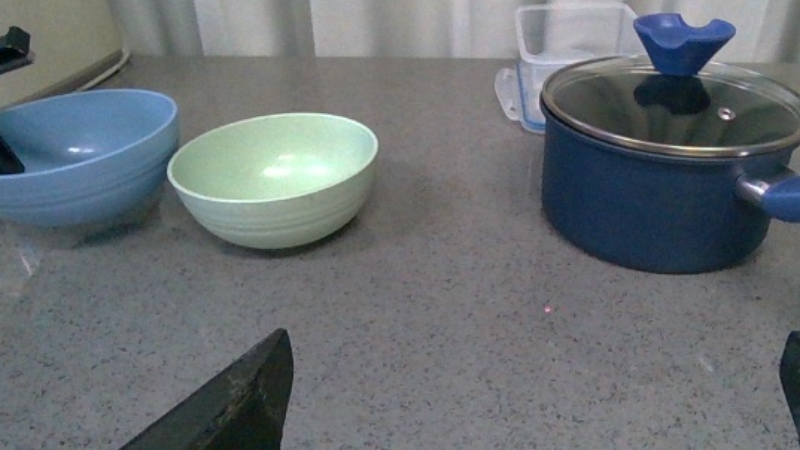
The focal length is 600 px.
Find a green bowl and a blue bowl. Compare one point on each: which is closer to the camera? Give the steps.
Green bowl: at (279, 179), depth: about 44.7 cm
Blue bowl: at (81, 167), depth: about 33.9 cm
Depths: 33.9 < 44.7
Closer: blue bowl
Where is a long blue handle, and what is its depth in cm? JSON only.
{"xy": [799, 198], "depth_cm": 30.0}
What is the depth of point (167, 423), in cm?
7.5
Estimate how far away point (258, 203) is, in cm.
33.6
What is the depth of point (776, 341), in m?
0.321
